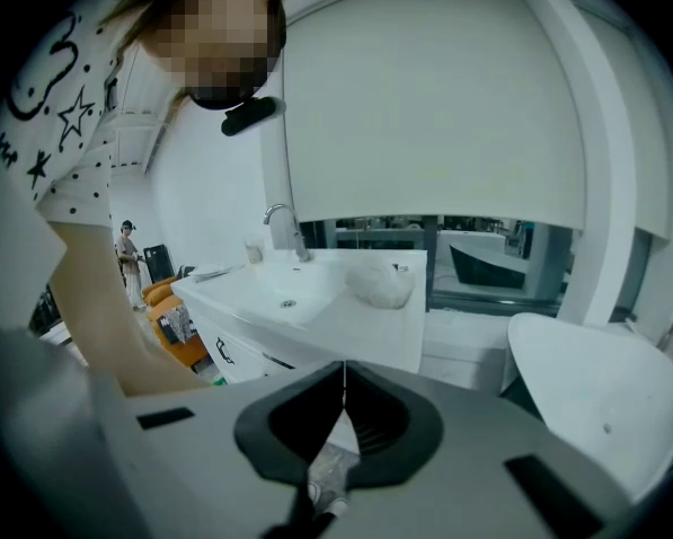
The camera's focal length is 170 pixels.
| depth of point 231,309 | 0.330 m. |
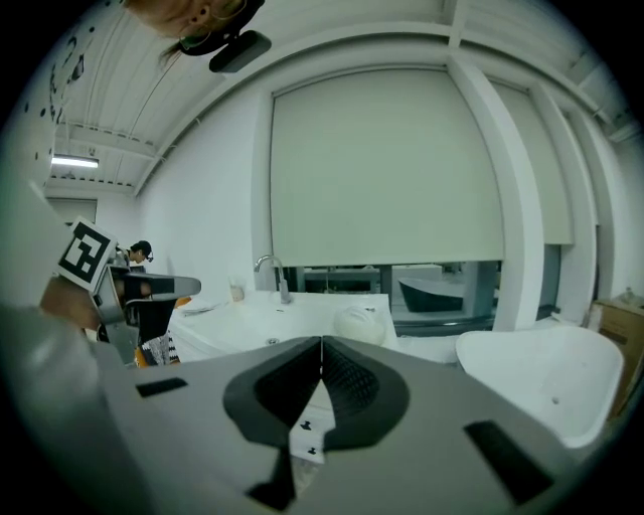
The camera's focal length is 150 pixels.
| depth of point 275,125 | 0.863 m. |
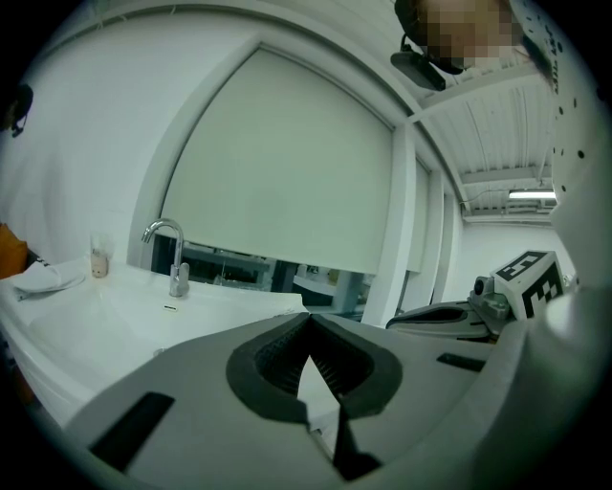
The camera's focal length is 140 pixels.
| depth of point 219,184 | 0.610 m. |
